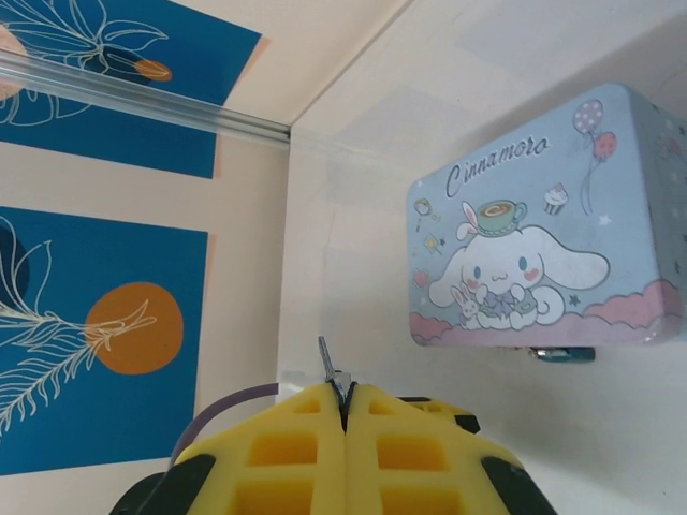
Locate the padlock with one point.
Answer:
(337, 379)

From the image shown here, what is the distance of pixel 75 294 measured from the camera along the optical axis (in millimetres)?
704

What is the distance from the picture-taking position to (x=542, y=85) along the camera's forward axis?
32.8 centimetres

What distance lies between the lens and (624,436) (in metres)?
0.25

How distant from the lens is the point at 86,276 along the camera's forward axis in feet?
2.35

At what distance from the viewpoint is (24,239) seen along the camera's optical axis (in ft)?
2.23

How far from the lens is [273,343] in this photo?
2.808ft

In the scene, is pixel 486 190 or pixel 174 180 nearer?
pixel 486 190

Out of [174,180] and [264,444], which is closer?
[264,444]

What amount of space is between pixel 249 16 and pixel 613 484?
651 millimetres

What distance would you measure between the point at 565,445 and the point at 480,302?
0.391 ft

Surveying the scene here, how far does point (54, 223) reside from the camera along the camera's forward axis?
2.307 feet

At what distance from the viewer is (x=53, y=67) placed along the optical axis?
70.7 centimetres

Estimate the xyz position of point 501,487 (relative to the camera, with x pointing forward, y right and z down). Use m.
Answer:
(0.056, 0.022, 0.031)

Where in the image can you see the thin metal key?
[325,359]

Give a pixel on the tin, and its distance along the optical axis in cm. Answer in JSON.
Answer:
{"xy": [537, 215], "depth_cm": 23.4}

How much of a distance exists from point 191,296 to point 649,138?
2.451 feet

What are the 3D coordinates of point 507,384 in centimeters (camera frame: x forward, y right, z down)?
(32.8, 13.1, 10.1)

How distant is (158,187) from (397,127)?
0.51 m

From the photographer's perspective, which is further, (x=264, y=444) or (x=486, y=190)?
(x=486, y=190)
